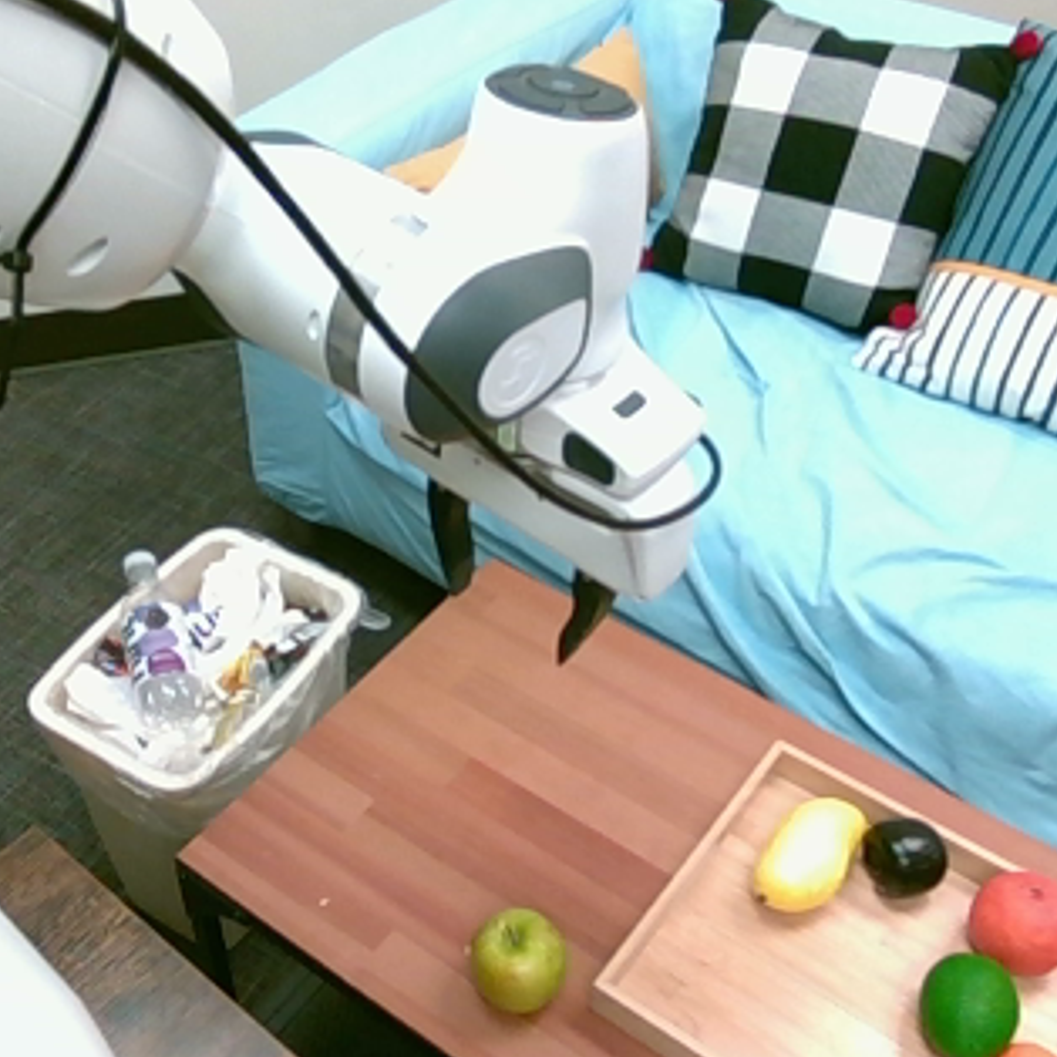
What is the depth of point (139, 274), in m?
0.386
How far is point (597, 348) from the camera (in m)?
0.646
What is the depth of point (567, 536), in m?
0.729
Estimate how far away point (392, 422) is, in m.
0.787
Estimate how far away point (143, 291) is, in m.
0.399
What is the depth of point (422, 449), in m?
0.780
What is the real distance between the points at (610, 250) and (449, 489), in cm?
22.0
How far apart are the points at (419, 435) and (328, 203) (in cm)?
21.4
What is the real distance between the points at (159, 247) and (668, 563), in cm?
39.4
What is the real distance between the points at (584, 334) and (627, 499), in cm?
10.2
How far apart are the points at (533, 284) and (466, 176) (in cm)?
5.7
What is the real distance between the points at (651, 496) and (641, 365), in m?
0.070
